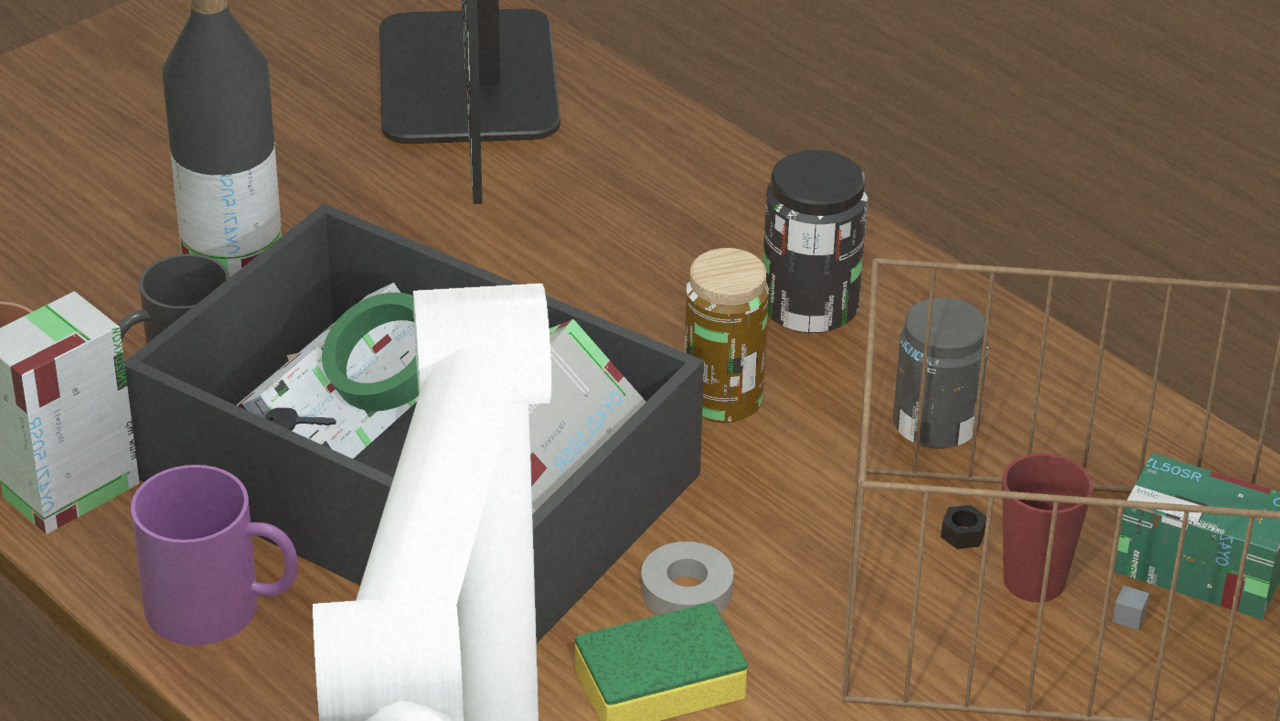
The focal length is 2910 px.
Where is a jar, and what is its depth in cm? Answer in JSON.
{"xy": [815, 241], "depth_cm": 246.5}
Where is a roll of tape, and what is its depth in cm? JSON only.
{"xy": [686, 564], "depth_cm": 228.6}
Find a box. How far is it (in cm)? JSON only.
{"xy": [1203, 536], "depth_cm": 224.1}
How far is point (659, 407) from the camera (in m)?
2.272
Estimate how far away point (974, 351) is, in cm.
235.9
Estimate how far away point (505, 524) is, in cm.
182.6
